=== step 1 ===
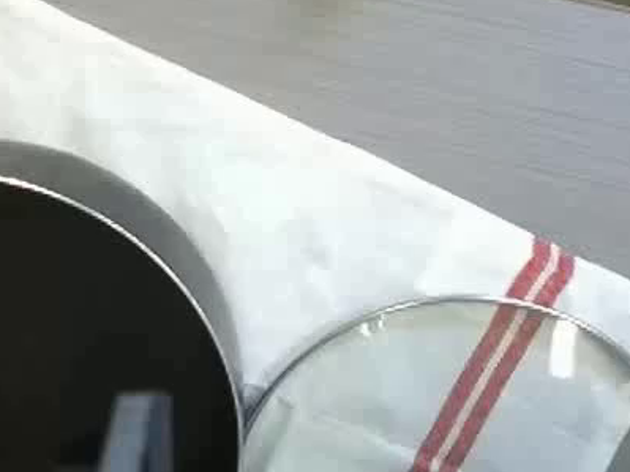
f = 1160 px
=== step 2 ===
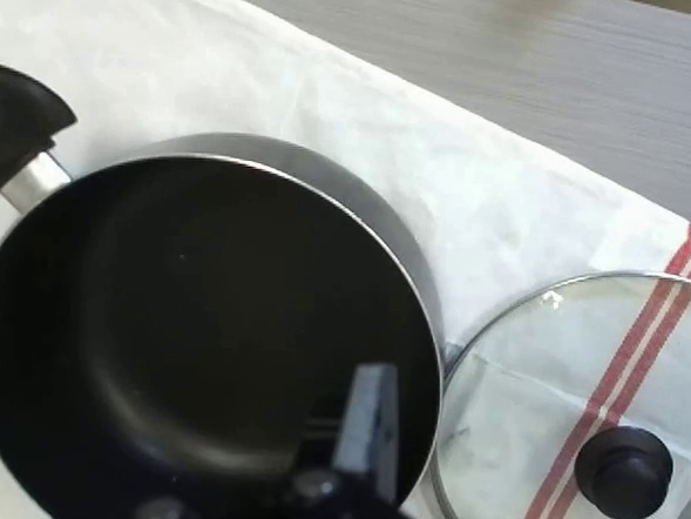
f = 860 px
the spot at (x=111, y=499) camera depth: 54.9 centimeters
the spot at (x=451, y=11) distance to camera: 49.0 centimeters
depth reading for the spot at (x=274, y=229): 54.5 centimeters
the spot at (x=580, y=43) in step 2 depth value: 48.0 centimeters
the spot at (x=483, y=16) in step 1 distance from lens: 55.8 centimeters
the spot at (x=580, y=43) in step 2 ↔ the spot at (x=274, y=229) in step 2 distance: 21.5 centimeters
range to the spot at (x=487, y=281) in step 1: 58.9 centimeters
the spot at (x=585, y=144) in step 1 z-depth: 57.2 centimeters
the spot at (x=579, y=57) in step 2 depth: 48.2 centimeters
